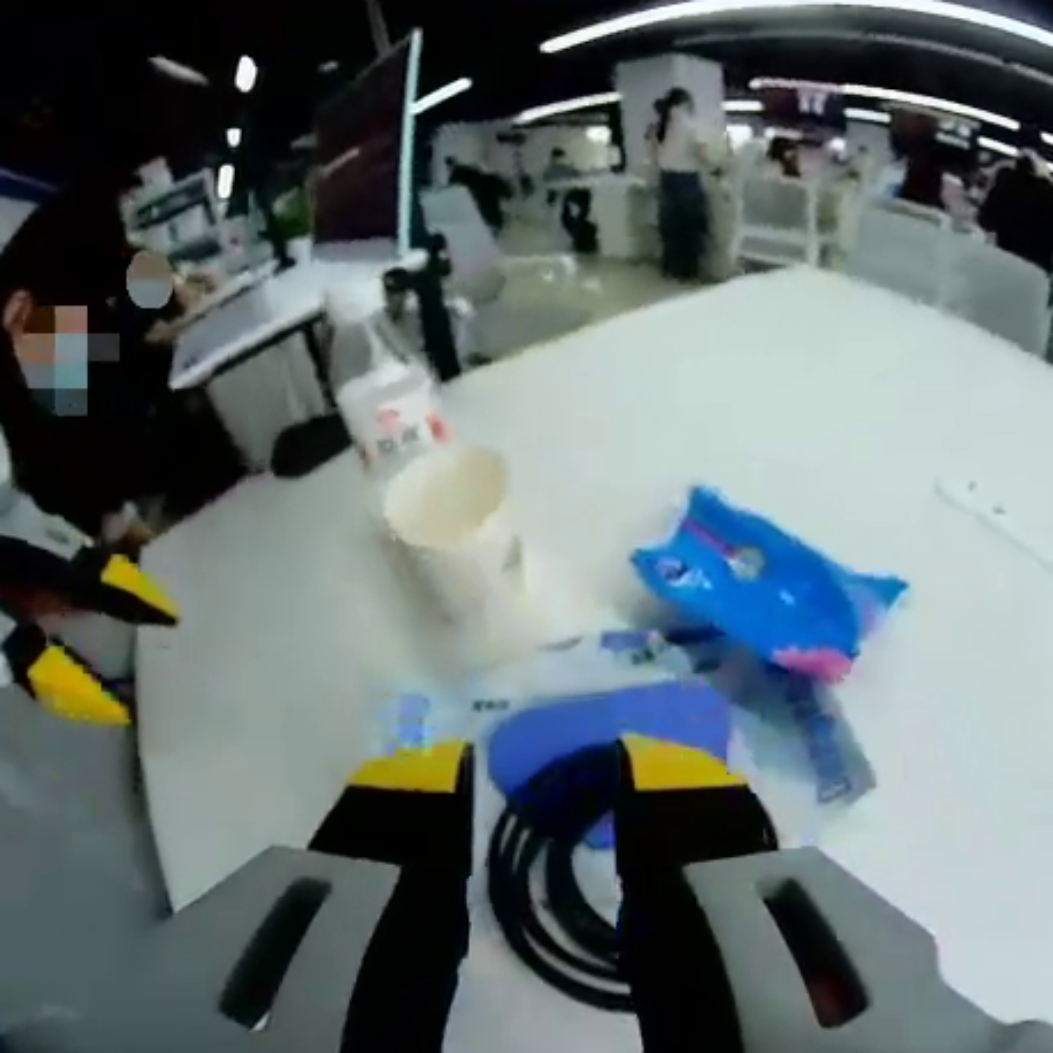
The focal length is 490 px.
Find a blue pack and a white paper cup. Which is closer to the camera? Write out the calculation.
Blue pack: at (732, 571), depth ≈ 23.1 cm
White paper cup: at (467, 500), depth ≈ 26.1 cm
Compare the depths: 23.1 < 26.1
Answer: blue pack
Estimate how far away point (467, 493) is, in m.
0.26
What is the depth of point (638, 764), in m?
0.09
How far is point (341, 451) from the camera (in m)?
0.44
